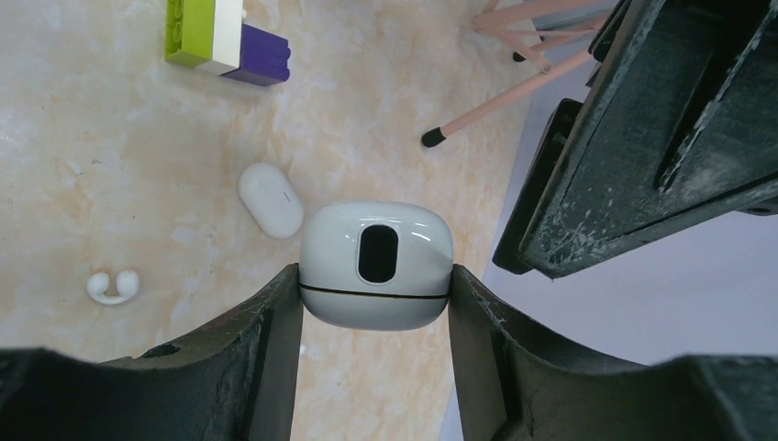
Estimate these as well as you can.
What's the range from the camera to the white charging case at pixel (376, 253) in centimeters? Roughly is fine. Don't use digits.
Answer:
thirteen centimetres
How about the white charging case at pixel (376, 253), does it exceed 11 centimetres across? Answer yes or no.
Answer:
no
